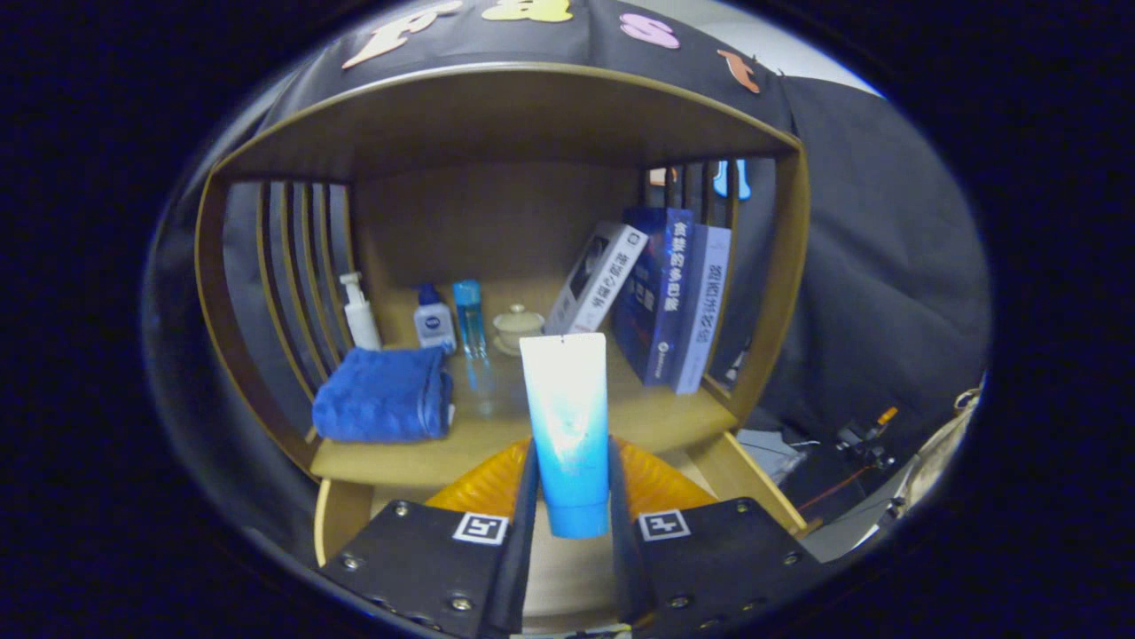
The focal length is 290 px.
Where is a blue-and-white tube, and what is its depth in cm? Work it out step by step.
Position in the image: (566, 425)
Edge pixels: (533, 440), (609, 433)
Size in pixels = sqrt((609 - 533)^2 + (440 - 433)^2) = 76 px
Physical size ≈ 3.4 cm
Depth = focal length * physical size / size in pixels = 290 * 3.4 / 76 = 13.0 cm
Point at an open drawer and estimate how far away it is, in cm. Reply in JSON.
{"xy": [746, 469], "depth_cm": 26.9}
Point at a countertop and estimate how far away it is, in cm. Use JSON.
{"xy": [495, 414], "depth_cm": 33.9}
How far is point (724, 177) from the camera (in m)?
0.55
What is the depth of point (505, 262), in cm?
48.8
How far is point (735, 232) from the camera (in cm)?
29.5
